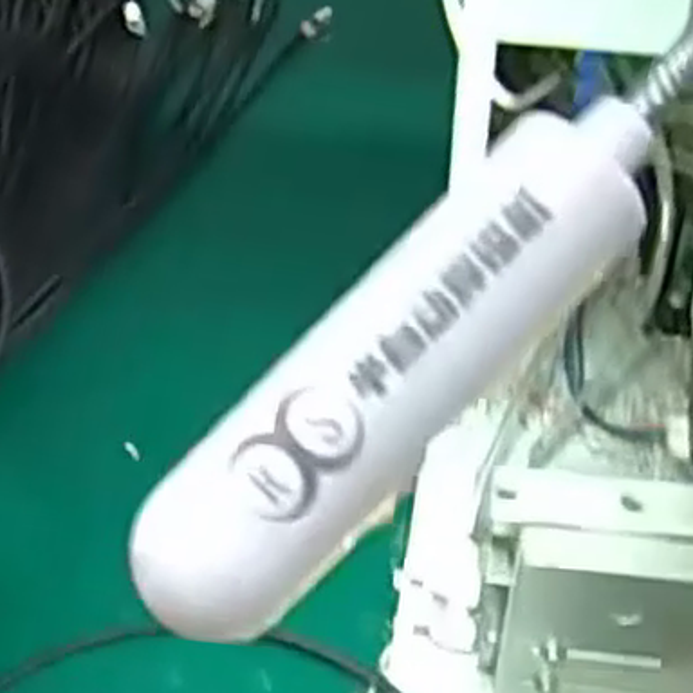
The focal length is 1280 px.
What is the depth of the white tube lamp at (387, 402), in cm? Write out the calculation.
Edge pixels: (644, 117), (157, 619)
True size ≈ 9.2 cm
Apparent size = √((644 - 157)² + (619 - 117)²) = 699 px
Distance = focal length · true size / apparent size = 1280 · 9.2 / 699 = 16.8 cm
